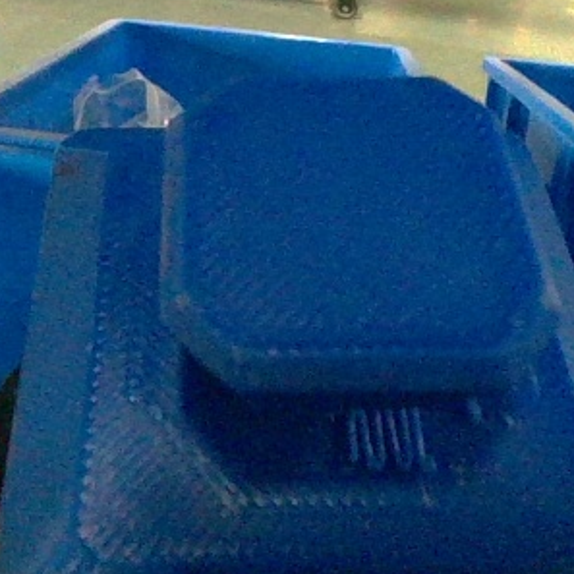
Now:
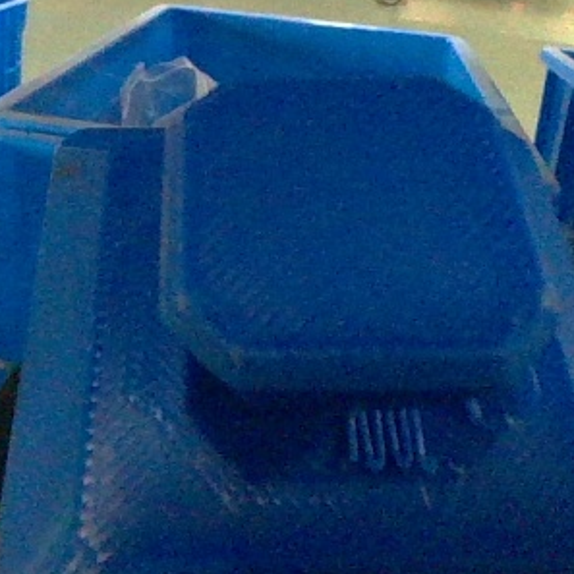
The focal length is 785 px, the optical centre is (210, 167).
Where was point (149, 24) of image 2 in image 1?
[103, 37]
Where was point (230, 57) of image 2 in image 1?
[184, 69]
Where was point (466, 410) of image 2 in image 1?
on the gripper
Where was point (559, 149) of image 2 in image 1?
hidden
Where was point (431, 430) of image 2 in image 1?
on the gripper
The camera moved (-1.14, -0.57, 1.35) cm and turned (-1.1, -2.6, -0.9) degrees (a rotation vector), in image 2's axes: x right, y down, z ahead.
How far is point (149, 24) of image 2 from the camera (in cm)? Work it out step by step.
Same point in image 1: (103, 37)
Lens distortion: small
Without the rotation = (103, 37) rotated by (1.1, 2.6, 0.9) degrees = (141, 21)
Disparity in x = 141 − 149 = -8 px, too small to triangulate
Estimated depth ≈ 82.2 cm
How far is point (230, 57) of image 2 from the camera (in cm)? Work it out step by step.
Same point in image 1: (184, 69)
Lens distortion: small
Without the rotation = (184, 69) rotated by (1.1, 2.6, 0.9) degrees = (221, 54)
Disparity in x = 221 − 230 = -9 px, too small to triangulate
Estimated depth ≈ 89.3 cm
